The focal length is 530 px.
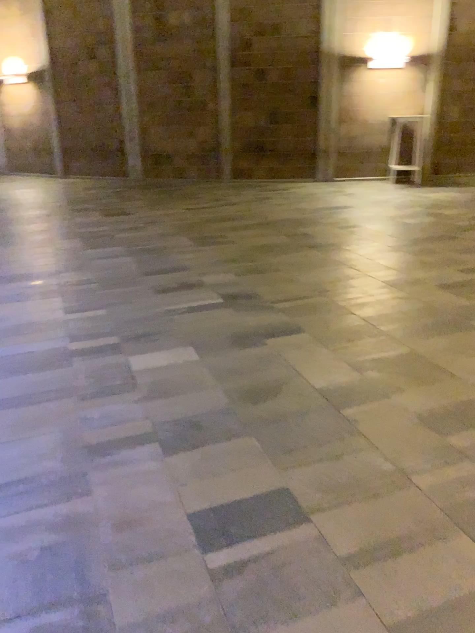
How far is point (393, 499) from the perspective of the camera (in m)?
1.94

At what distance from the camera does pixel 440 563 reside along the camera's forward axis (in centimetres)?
167

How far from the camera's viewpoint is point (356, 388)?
271 cm

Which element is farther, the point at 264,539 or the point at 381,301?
the point at 381,301

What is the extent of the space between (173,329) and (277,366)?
853 mm

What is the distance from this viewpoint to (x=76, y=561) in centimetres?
168

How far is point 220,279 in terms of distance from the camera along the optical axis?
14.6ft

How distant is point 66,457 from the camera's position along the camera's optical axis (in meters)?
2.20

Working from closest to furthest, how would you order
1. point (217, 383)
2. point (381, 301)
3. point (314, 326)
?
point (217, 383)
point (314, 326)
point (381, 301)

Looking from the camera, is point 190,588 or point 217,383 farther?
point 217,383

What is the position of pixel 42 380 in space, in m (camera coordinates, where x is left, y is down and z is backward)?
(1.05, 0.38, -2.83)

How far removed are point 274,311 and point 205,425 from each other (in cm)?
148

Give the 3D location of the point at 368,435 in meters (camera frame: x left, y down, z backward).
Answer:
(-0.58, 0.55, -2.31)

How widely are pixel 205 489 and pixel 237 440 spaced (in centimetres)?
34

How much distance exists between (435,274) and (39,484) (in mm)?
3632

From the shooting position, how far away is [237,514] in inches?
73.9

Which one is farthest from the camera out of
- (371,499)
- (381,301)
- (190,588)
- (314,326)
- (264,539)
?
(381,301)

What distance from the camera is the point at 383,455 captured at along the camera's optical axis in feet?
7.15

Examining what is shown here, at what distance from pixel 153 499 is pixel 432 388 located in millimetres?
1549

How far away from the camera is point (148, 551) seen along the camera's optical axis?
5.65ft

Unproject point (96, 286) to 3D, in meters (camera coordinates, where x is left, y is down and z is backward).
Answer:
(1.15, -0.19, -4.31)

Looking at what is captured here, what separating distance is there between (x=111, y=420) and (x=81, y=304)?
168 cm
